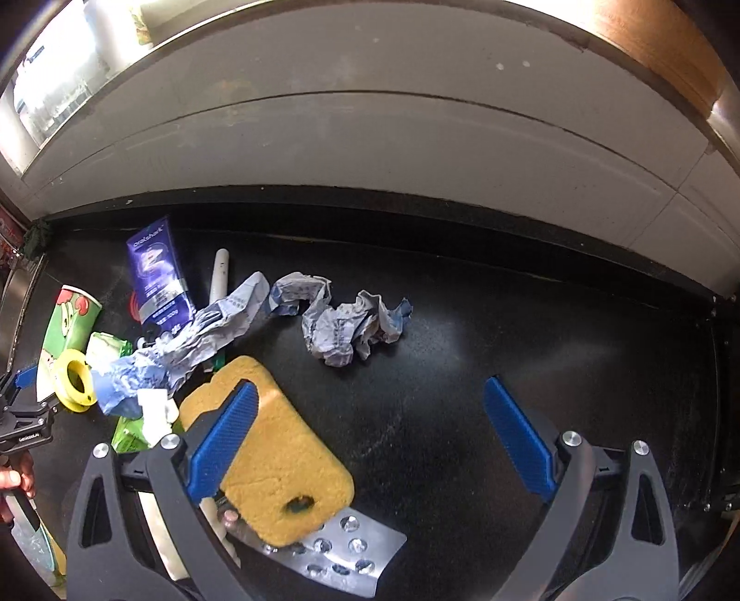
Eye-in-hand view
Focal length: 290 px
(1) Give the range difference of the spot at pixel <368, 194> relative to the spot at pixel <383, 88>. Reply in plain English.
Solution: Around 69 millimetres deeper.
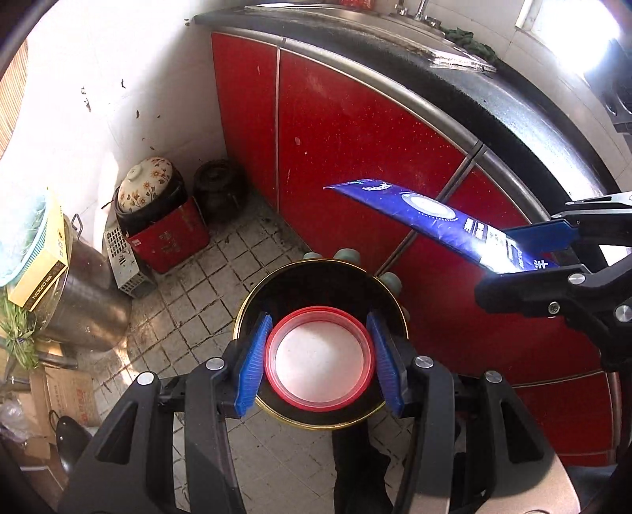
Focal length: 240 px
(2) Give the range difference of the spot at pixel <160, 141> relative to the spot at pixel <330, 394>. Reply in plain English.
Solution: Around 569 millimetres deeper.
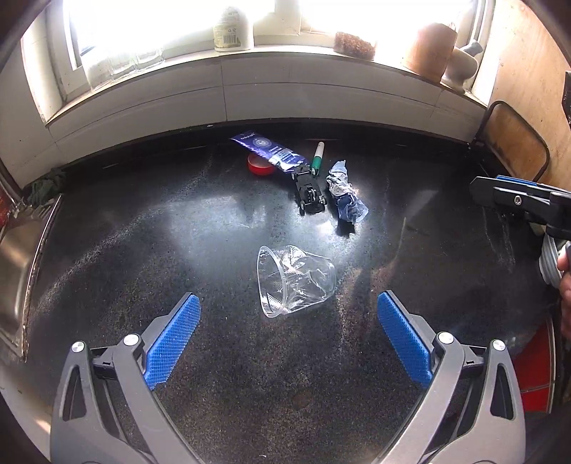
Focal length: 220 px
(3) Give the range difference of the spot at pixel <430, 141> relative to the spot at pixel <151, 137>. Reply in plain English.
Solution: Around 76 millimetres deeper.
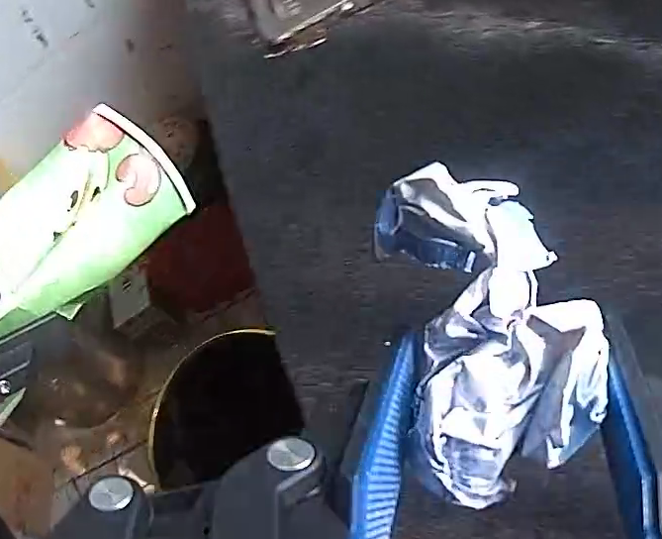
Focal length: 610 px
(4) Give the range difference of the spot at pixel <554, 269> relative to the spot at pixel <522, 242>. Reply in plain English.
Solution: Around 169 millimetres deeper.
